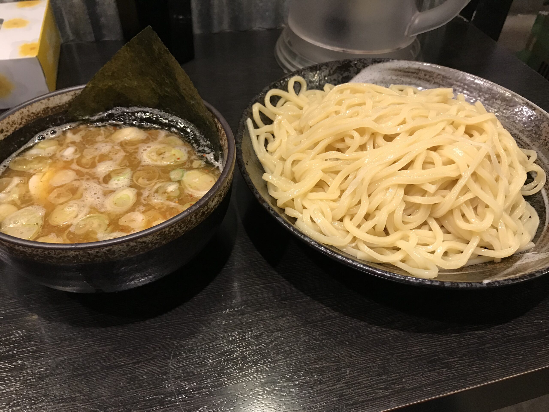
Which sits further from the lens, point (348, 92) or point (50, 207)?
point (348, 92)
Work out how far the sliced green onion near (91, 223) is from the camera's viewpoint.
around 32.6 cm
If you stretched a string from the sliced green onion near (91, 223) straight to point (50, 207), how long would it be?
around 3.6 cm
